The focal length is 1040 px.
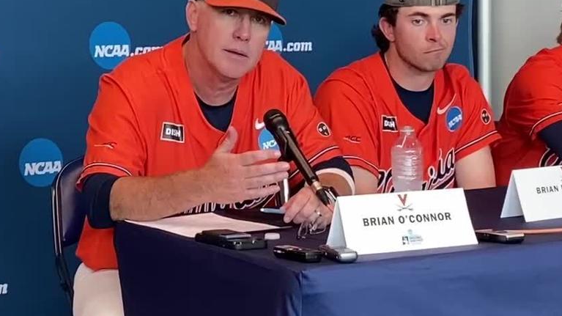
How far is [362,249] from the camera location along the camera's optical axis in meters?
1.54

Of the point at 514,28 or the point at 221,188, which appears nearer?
the point at 221,188

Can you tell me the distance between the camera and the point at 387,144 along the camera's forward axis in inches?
109

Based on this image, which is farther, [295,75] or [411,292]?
[295,75]

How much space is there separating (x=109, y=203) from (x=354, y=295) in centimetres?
72

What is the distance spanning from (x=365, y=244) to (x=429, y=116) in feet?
4.26

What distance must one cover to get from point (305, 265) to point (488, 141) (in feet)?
4.89

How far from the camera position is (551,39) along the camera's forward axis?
3656 millimetres

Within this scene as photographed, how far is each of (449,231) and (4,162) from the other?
165 cm

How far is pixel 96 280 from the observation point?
2.20 metres

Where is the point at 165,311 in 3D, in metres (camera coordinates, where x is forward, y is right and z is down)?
(1.79, -0.20, 0.26)

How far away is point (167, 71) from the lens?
229 centimetres

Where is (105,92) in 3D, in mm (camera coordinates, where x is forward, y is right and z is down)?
(2245, -383, -142)

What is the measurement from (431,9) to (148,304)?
1.22 m

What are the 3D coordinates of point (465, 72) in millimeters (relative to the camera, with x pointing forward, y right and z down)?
(2918, 517, -238)

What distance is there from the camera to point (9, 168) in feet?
9.56

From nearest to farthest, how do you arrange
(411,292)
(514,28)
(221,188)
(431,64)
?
(411,292)
(221,188)
(431,64)
(514,28)

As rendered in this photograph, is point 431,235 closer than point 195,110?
Yes

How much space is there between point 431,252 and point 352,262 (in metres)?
0.15

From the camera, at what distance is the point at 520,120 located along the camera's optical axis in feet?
9.57

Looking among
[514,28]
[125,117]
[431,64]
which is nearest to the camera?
[125,117]

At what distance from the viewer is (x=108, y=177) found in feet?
6.80

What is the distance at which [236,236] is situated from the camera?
1654 mm
